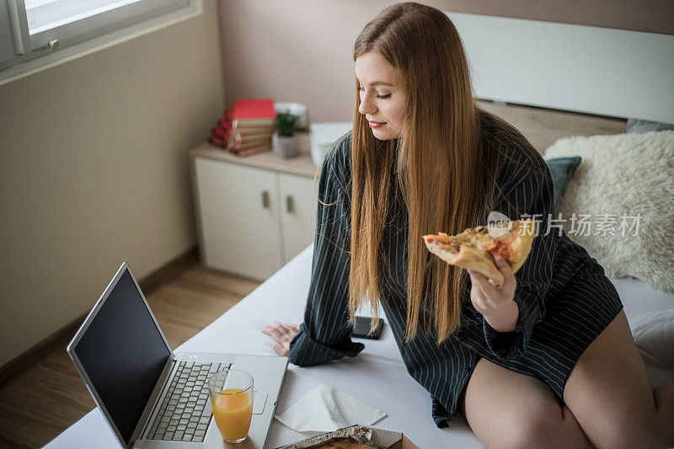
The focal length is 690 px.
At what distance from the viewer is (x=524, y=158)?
1472 millimetres

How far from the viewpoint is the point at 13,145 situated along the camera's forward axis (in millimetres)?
2211

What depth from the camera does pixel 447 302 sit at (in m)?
1.52

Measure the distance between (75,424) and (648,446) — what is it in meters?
1.22

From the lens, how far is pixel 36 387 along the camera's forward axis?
233cm

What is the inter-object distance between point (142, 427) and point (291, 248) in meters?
1.55

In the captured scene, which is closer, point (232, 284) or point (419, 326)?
point (419, 326)

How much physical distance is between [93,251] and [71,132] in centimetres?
46

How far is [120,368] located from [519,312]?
0.83 m

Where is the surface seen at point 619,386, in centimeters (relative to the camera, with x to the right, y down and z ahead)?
(61, 35, 147)

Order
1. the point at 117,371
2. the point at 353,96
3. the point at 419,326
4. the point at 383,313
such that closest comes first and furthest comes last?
1. the point at 117,371
2. the point at 419,326
3. the point at 383,313
4. the point at 353,96

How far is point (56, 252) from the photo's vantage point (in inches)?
95.9

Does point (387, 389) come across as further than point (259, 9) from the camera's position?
No

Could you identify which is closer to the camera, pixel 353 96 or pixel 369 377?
pixel 369 377

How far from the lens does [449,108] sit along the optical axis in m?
1.41

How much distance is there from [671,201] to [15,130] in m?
2.05

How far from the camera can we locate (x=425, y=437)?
1500 mm

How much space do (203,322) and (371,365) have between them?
1.14m

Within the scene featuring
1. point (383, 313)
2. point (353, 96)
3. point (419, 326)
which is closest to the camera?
point (419, 326)

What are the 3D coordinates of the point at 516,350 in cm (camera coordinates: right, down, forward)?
(39, 28, 150)

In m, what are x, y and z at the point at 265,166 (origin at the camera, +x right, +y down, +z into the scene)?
(-0.29, -0.24, 2.80)

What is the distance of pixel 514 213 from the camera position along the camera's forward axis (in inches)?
57.7

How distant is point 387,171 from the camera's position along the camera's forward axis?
1.58 m
